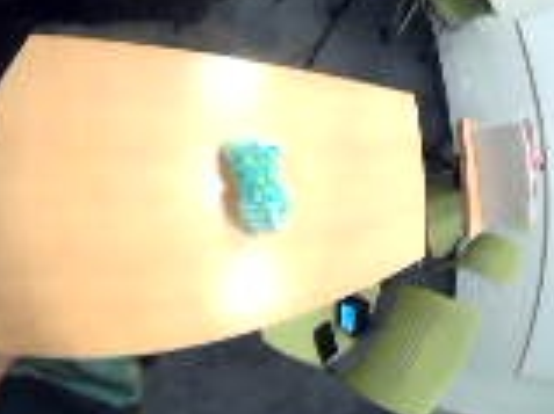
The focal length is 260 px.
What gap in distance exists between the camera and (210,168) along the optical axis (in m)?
0.37

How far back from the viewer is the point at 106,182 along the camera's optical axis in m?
0.30

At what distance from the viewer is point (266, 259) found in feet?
1.44

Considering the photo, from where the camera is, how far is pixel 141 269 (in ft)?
1.08

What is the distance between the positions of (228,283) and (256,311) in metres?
0.08

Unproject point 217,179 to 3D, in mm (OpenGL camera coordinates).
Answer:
(-87, 40, -379)

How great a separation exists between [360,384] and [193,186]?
1047 millimetres

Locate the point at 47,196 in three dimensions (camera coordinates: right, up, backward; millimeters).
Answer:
(-282, 0, -256)

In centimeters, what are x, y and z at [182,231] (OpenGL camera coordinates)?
(-13.1, -3.7, -35.8)

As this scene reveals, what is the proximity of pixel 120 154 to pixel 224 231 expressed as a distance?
184 millimetres

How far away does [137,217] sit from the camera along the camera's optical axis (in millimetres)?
322

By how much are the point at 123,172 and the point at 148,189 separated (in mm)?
40

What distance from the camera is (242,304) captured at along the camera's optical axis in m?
0.42

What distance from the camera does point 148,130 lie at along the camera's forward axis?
318 millimetres

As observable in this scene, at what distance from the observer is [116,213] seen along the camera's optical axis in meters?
0.31

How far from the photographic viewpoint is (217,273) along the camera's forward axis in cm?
39.4
